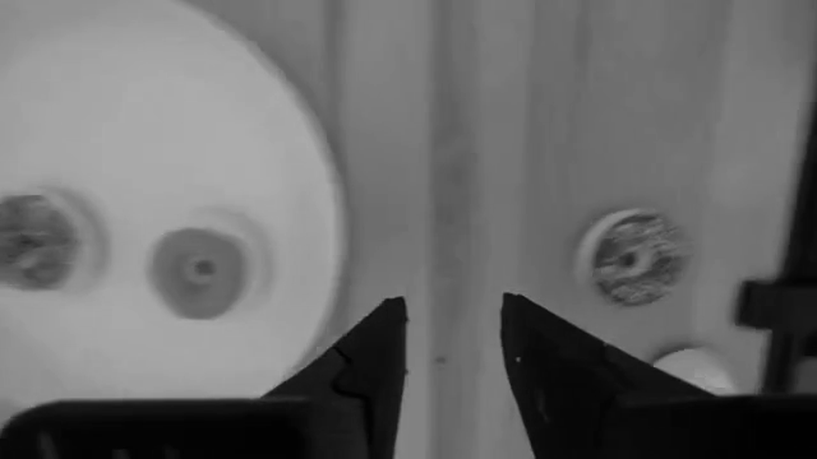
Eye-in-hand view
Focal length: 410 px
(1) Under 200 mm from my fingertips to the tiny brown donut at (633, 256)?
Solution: yes
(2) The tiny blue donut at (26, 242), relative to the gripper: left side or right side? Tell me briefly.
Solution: Easy: left.
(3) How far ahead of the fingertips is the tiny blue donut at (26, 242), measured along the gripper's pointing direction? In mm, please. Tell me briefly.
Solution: 75 mm more.
